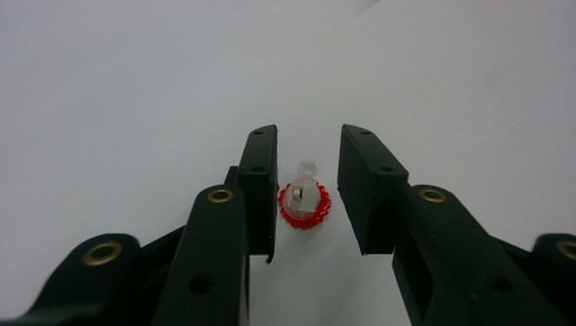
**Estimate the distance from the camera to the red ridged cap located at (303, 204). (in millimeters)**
That's 128 millimeters.

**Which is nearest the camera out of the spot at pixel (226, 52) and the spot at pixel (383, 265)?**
The spot at pixel (383, 265) sits closer.

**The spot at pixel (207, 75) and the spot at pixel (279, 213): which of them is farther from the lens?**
The spot at pixel (207, 75) is deeper.

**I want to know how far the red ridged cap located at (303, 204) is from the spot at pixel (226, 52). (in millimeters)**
112 millimeters

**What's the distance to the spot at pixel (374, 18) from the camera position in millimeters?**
It's 200 millimeters away.

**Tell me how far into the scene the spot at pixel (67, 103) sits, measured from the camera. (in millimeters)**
Looks like 163 millimeters.

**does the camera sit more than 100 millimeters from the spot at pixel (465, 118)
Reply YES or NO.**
YES

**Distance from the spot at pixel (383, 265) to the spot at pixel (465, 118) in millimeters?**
~96 millimeters

